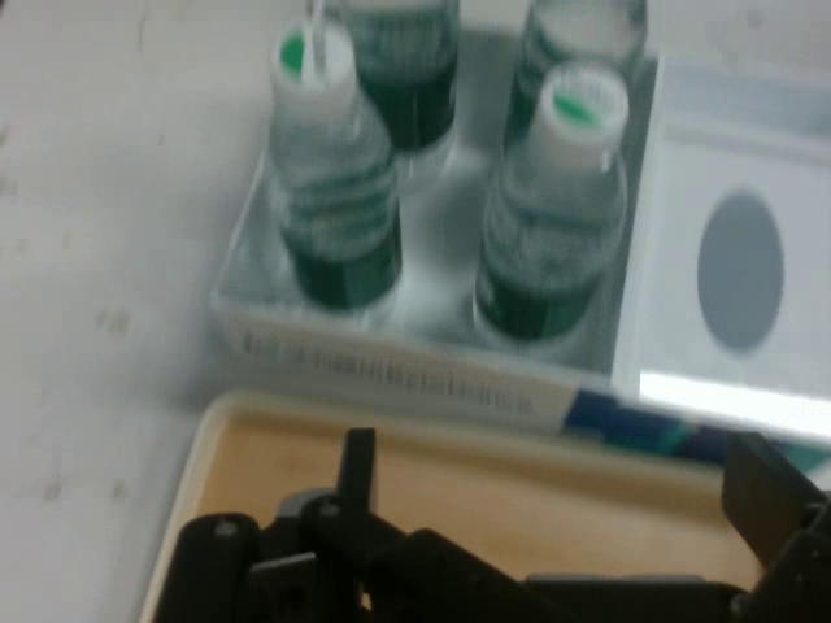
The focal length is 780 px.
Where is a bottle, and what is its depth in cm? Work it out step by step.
Position in the image: (555, 210)
Endpoints: (490, 195), (625, 218)
Span in pixels = √((625 − 490)² + (218 − 195)²) = 137 px
Real span ≈ 5.6 cm
Depth = focal length × real span ÷ span in pixels = 780 × 5.6 ÷ 137 = 31.9 cm
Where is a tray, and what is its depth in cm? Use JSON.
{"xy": [538, 506], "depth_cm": 40.7}
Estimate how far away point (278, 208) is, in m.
0.348
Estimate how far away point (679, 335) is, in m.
0.368
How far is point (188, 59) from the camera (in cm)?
53.9
